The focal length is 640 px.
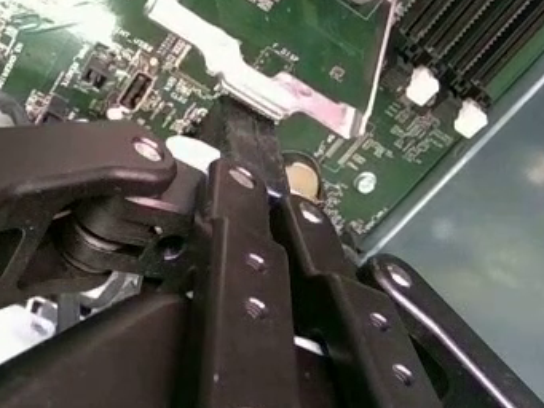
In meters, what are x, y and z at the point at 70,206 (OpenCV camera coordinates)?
(-0.035, 0.000, 0.106)

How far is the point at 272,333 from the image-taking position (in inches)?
3.19

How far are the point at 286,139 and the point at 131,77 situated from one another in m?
0.06

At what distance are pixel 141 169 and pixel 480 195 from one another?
13.5cm

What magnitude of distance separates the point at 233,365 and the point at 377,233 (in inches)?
6.96

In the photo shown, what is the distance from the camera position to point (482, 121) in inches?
8.02

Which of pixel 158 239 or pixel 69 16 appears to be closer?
pixel 158 239

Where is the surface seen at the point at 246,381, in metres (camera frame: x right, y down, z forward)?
(-0.003, 0.019, 0.070)

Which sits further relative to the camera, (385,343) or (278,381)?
(385,343)

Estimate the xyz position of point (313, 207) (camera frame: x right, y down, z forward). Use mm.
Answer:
(8, 1, 136)

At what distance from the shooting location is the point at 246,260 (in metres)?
0.09

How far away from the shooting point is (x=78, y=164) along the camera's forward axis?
0.10 meters

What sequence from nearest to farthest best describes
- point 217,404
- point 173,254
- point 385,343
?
1. point 217,404
2. point 385,343
3. point 173,254

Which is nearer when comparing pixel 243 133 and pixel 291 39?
pixel 243 133

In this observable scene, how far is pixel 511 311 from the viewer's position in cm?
18.1

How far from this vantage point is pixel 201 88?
0.672 ft

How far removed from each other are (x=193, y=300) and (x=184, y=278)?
0.02m

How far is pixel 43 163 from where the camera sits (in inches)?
3.61

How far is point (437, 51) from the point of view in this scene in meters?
0.20

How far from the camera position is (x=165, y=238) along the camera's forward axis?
116 mm

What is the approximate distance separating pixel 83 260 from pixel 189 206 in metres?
0.02

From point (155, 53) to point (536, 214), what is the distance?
0.12 m

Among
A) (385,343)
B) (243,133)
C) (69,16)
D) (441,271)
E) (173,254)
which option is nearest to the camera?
(385,343)
